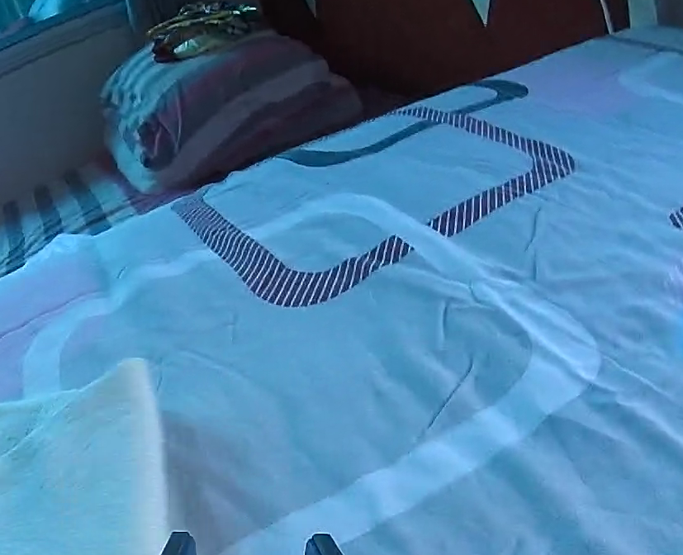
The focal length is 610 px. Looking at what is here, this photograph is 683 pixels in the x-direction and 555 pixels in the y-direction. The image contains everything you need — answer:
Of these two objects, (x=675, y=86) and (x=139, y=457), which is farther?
(x=675, y=86)

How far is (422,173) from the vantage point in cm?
43.9

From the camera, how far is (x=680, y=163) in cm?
39.0

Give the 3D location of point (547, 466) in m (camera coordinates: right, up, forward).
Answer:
(0.074, -0.063, 0.204)

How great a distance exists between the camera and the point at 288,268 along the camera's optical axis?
363mm

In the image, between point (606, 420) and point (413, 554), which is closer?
point (413, 554)

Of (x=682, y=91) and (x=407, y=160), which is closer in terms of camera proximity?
(x=407, y=160)

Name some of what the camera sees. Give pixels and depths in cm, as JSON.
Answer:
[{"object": "patterned bedspread", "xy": [415, 342], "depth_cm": 28.0}]

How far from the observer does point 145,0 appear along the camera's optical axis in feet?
5.66

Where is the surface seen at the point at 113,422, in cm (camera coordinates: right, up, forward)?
(-9.5, -5.9, 24.1)

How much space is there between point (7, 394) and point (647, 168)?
43.3 cm

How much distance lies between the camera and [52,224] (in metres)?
1.39

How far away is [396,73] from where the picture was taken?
145.5 cm

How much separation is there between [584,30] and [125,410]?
97.3cm

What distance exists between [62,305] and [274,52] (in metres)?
1.09

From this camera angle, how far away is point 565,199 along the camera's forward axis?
1.209 ft

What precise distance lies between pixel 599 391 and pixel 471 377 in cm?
5.4

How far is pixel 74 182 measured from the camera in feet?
5.41
